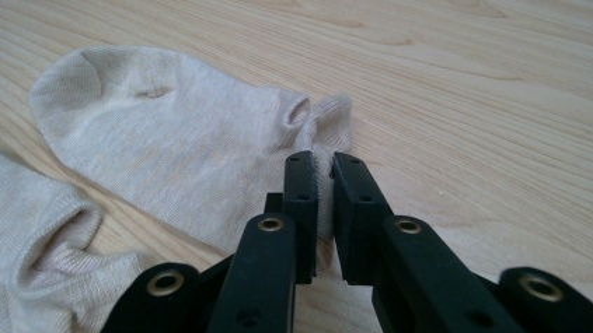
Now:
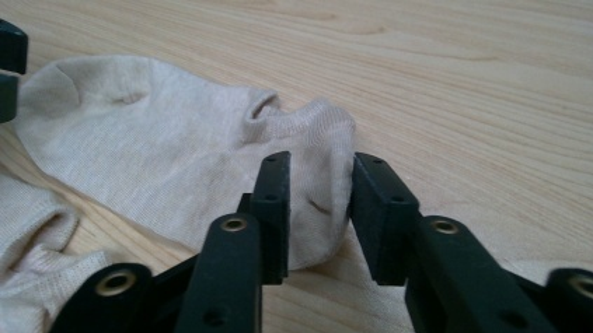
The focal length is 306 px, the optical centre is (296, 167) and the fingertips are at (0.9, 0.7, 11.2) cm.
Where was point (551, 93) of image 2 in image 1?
[574, 116]
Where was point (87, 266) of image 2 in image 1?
[119, 268]
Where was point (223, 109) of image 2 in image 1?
[253, 110]
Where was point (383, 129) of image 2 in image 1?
[414, 142]
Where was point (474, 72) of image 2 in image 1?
[500, 90]
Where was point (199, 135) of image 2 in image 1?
[232, 135]
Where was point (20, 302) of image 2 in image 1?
[46, 305]
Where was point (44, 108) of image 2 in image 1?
[65, 97]
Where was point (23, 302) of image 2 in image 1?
[49, 305]
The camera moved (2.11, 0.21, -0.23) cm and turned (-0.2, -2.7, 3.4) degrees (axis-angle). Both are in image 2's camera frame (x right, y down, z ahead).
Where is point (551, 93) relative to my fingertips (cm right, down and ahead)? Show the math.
Match in image 1: (574, 116)
Lens distortion: small
Corrected for the turn = (574, 116) rotated by (0.2, 2.7, -3.4) degrees = (598, 95)
Shift in x = 598 - 551 = 47 px
Pixels from centre = 598 - 296 = 302 px
Depth = (focal length * move right - pixels from centre * move ahead) / shift = (306 * 2.11 - 302 * (-0.23)) / 47 = (645.66 - (-69.46)) / 47 = 715.12 / 47 = 15.2 cm
Right of the camera ≈ 12.8 cm
Down from the camera ≈ -3.8 cm
From the fingertips = (right, down, depth) - fingertips = (12.8, -3.8, 15.2) - (0.9, 0.7, 11.2) = (11.9, -4.5, 4.0) cm
Would closing now pinch that exact spot? no
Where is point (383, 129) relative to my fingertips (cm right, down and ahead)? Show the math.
Match in image 1: (414, 142)
Lens distortion: small
Corrected for the turn = (414, 142) rotated by (0.2, 2.7, -3.4) degrees = (429, 133)
Shift in x = 429 - 383 = 46 px
Pixels from centre = 429 - 296 = 133 px
Depth = (focal length * move right - pixels from centre * move ahead) / shift = (306 * 2.11 - 133 * (-0.23)) / 46 = (645.66 - (-30.59)) / 46 = 676.25 / 46 = 14.7 cm
Right of the camera = (x - centre x) * depth / focal length = (383 - 296) * 14.7 / 306 = 4.2 cm
Down from the camera = (y - centre y) * depth / focal length = (129 - 167) * 14.7 / 306 = -1.8 cm
From the fingertips = (right, down, depth) - fingertips = (4.2, -1.8, 14.7) - (0.9, 0.7, 11.2) = (3.3, -2.5, 3.5) cm
Would closing now pinch that exact spot? no
